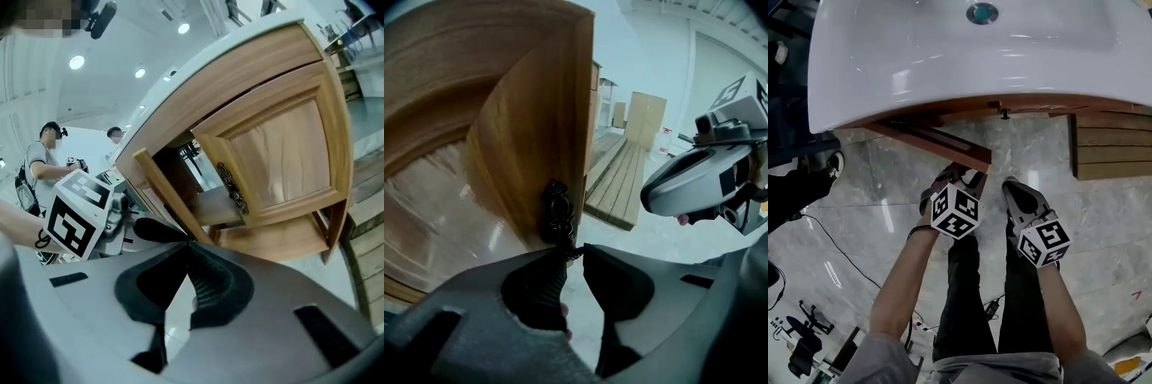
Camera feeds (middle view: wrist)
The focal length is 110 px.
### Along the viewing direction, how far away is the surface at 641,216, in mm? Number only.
744

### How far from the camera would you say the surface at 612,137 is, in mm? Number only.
1607

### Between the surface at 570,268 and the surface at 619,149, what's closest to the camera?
surface at 570,268

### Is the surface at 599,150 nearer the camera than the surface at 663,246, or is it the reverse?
surface at 663,246

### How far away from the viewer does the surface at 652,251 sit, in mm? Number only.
552

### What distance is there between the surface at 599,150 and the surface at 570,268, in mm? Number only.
1062

